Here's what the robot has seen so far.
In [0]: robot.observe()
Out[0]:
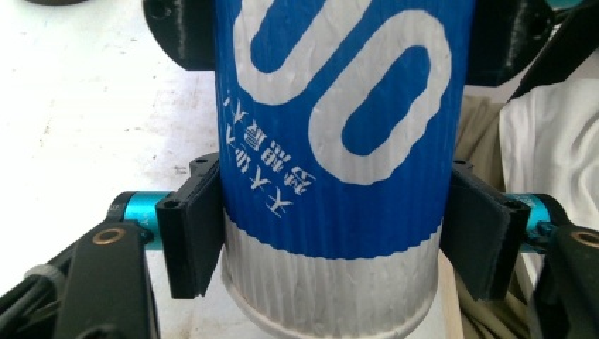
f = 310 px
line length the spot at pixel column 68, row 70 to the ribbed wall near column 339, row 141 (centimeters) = 27
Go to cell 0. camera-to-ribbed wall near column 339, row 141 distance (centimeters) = 6
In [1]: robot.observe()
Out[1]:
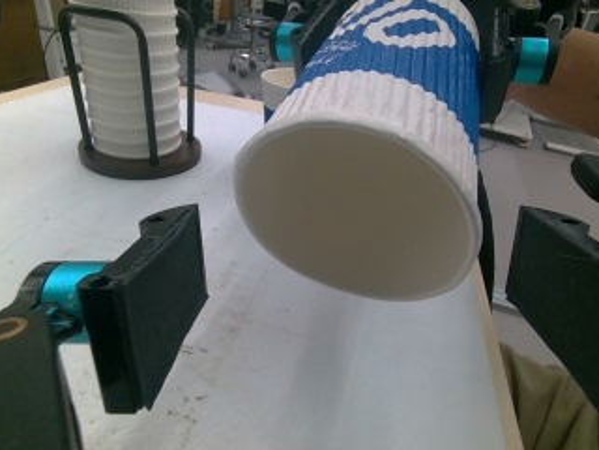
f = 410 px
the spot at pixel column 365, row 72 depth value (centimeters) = 9
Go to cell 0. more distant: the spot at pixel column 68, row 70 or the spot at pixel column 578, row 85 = spot at pixel column 578, row 85
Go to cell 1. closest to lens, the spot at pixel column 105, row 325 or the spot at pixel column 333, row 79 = spot at pixel column 105, row 325
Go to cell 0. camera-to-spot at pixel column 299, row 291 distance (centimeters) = 7
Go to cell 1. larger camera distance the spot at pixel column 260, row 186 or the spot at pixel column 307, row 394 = spot at pixel column 307, row 394
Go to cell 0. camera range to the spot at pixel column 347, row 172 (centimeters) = 6
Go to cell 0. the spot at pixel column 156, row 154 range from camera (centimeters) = 21
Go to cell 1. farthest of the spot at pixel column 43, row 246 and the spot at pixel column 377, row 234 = spot at pixel column 43, row 246
